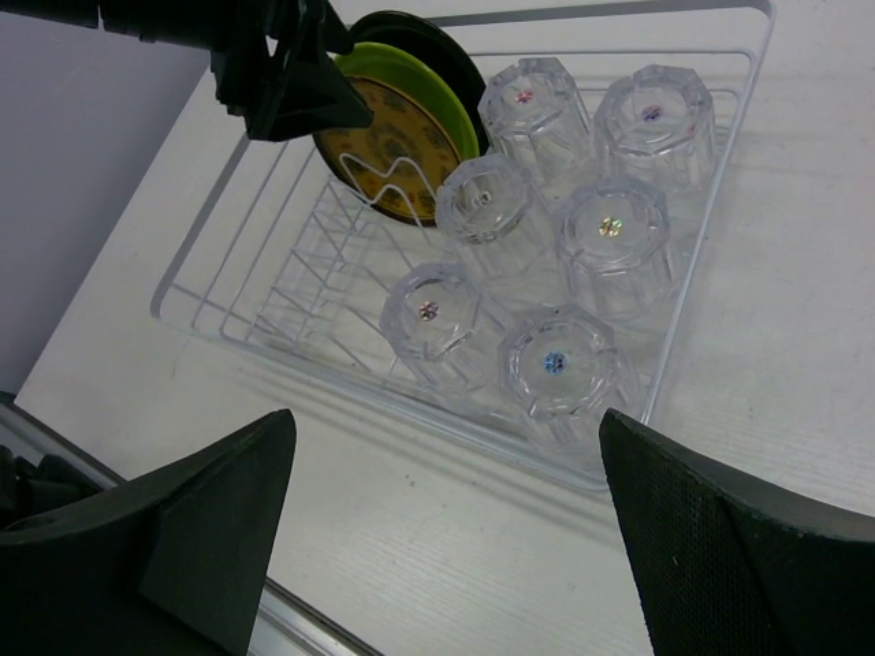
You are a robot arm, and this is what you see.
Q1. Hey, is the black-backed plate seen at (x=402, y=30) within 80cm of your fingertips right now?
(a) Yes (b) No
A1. a

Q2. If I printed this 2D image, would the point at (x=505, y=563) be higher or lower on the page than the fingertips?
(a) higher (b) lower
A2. b

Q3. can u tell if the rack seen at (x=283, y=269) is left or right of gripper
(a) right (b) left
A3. b

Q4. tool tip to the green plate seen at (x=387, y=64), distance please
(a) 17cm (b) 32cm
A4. b

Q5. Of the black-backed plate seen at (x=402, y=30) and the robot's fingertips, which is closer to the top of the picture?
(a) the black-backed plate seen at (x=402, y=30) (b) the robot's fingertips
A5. a

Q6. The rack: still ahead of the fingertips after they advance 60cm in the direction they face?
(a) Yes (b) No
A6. b

